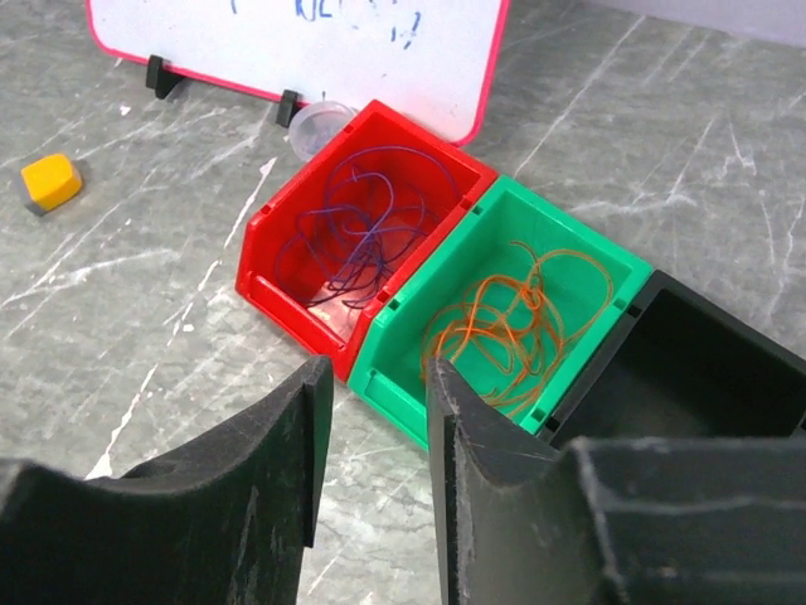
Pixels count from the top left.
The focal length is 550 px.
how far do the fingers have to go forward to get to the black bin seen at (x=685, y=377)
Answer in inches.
That'd be 5.1 in.
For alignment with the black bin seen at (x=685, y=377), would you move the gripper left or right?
Easy: right.
